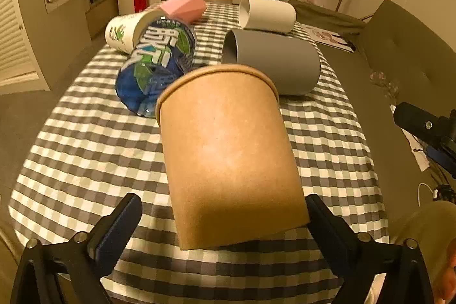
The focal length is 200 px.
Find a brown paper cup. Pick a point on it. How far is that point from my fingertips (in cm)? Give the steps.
Where the fingertips would meet: pixel (221, 191), depth ≈ 13.1 cm
Brown paper cup: pixel (229, 157), depth ≈ 8.5 cm
Forward = object depth - fingertip depth = 8.5 - 13.1 = -4.6 cm
Right of the fingertips ≈ 0.4 cm
Down from the fingertips ≈ -2.7 cm
Distance = sqrt(forward^2 + right^2 + down^2) = sqrt((-4.6)^2 + 0.4^2 + (-2.7)^2) = 5.3 cm
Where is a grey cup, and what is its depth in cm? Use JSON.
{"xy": [274, 64], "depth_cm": 17.6}
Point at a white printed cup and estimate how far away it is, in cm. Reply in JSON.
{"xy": [123, 31], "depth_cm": 20.0}
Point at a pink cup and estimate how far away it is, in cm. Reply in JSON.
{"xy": [184, 5], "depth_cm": 28.2}
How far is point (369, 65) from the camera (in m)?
0.84
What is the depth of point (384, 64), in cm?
72.0
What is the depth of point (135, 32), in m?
0.19
